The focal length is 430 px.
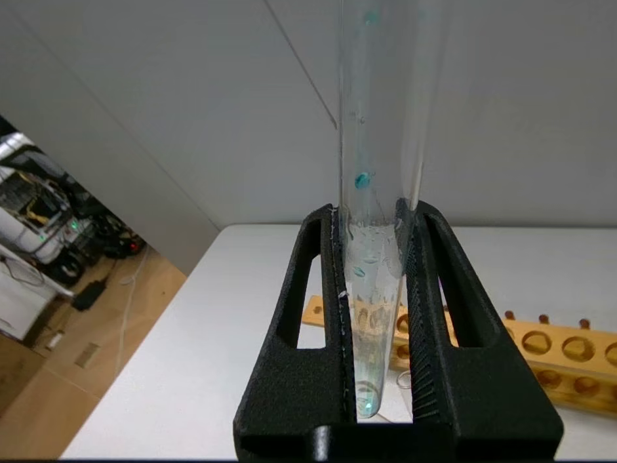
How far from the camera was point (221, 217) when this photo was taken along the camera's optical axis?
2.862 feet

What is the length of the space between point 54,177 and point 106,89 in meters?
2.428

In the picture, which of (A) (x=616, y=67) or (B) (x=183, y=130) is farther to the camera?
(B) (x=183, y=130)

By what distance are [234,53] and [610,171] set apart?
0.433 m

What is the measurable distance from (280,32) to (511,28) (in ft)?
0.770

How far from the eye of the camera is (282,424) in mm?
97

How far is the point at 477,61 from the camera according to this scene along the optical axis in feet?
1.271

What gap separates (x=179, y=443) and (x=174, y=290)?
1.834 m

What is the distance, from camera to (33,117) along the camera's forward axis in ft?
2.846

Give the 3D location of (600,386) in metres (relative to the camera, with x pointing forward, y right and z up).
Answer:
(0.353, 0.255, -0.136)

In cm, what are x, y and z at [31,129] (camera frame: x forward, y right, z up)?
(91.8, -57.1, 21.0)

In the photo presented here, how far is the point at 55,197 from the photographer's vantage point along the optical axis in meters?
2.795

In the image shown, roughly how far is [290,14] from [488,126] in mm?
236

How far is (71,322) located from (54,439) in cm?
84.1

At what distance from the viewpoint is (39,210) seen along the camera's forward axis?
277.8cm

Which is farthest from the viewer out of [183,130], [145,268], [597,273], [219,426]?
[145,268]

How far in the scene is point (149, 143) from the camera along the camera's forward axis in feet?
2.490

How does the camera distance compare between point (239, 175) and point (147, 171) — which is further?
point (147, 171)

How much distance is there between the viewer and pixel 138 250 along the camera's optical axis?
288.4 cm

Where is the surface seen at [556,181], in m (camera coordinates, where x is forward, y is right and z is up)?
(0.451, 0.272, 0.055)

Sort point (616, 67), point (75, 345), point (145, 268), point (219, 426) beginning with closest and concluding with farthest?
1. point (616, 67)
2. point (219, 426)
3. point (75, 345)
4. point (145, 268)

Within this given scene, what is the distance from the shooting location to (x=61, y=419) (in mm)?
2029

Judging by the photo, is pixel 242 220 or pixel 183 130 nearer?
pixel 183 130
